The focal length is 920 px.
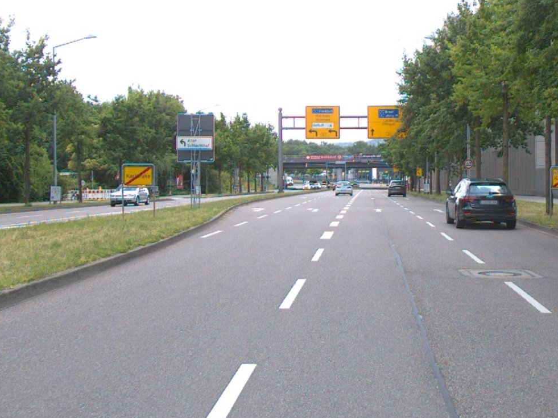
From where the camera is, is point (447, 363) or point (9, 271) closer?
point (447, 363)

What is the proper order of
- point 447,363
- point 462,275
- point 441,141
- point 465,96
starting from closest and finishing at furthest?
point 447,363 → point 462,275 → point 465,96 → point 441,141

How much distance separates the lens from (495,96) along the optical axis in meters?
42.4

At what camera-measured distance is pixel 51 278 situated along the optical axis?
1216 cm

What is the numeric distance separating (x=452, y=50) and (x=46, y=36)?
2444cm

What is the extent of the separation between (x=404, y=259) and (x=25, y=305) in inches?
297

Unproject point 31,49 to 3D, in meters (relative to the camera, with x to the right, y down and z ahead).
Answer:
(-13.94, -8.67, 53.83)

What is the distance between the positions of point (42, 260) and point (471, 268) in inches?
257

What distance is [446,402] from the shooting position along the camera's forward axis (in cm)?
611

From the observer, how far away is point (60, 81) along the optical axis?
56368 millimetres

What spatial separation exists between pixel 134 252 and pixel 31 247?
1777mm

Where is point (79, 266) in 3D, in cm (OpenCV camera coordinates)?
(-281, 77, 1348)

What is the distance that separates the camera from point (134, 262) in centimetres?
1587

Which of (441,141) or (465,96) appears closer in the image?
(465,96)

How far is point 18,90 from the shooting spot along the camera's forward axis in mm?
47593

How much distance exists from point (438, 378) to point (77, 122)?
5984 centimetres

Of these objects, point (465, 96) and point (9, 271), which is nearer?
point (9, 271)

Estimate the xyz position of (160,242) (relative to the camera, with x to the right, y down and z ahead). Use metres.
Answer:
(-2.34, 0.62, 18.75)

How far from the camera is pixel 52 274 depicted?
12.4m

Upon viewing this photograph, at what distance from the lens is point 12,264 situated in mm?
13063

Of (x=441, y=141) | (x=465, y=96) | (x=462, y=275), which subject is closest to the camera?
(x=462, y=275)

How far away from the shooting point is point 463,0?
5045 cm

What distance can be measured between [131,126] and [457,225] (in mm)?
50859
